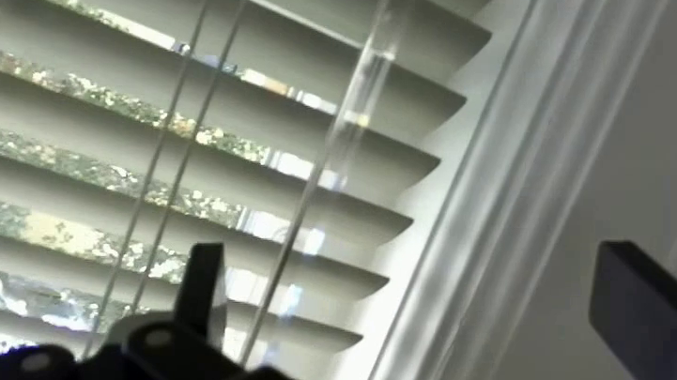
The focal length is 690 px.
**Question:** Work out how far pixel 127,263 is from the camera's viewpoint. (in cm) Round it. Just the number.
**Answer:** 19

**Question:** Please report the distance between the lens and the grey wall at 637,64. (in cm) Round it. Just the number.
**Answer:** 20

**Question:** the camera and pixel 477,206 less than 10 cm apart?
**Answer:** No

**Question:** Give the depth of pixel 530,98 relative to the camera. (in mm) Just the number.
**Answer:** 209

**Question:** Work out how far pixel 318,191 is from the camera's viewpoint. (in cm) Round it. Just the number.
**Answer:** 21

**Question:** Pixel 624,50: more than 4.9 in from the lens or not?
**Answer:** Yes

